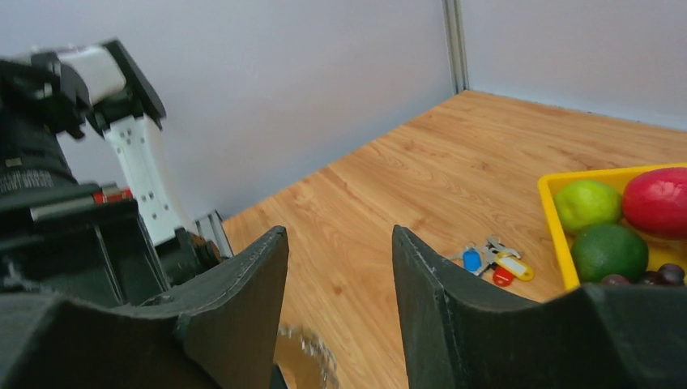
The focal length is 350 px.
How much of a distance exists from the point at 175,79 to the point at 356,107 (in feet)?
1.305

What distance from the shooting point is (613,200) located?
395 mm

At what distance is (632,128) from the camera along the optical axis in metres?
0.587

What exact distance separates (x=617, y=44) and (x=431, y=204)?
1.378ft

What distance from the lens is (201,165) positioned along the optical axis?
2.402ft

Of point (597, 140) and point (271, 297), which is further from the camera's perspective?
point (597, 140)

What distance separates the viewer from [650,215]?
364 mm

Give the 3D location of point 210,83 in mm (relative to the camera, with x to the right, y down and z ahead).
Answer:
(-256, -214, 682)

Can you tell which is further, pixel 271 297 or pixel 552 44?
pixel 552 44

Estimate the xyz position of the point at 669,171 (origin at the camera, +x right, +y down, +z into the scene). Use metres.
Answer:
(0.353, -0.023, 0.369)

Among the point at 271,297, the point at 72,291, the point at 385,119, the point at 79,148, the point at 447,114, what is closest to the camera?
the point at 271,297

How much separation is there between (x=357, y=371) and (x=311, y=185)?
1.426 ft

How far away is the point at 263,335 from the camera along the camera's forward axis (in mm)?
103

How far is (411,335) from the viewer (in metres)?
0.106

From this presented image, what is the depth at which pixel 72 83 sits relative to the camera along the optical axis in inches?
11.04

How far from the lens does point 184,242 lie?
44.2 centimetres

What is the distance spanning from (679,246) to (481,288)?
460 millimetres

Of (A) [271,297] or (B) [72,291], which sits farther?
(B) [72,291]

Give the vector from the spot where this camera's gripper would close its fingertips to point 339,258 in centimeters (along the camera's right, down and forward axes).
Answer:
(0.6, 8.6, 40.1)

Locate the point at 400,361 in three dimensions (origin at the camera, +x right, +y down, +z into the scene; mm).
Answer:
(68, 188, 387)

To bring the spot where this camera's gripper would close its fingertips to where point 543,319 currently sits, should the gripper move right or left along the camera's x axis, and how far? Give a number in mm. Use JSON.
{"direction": "right", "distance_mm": 31}

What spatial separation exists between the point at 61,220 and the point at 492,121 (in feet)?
2.471

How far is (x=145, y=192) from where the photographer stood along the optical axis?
0.461 metres

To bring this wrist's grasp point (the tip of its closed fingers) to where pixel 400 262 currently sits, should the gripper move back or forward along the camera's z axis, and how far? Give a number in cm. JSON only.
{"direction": "back", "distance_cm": 2.8}

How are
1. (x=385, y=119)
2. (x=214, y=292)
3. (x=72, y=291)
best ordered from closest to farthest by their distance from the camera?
(x=214, y=292) < (x=72, y=291) < (x=385, y=119)

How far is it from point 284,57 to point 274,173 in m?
0.253

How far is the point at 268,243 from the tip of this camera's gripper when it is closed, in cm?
3.5
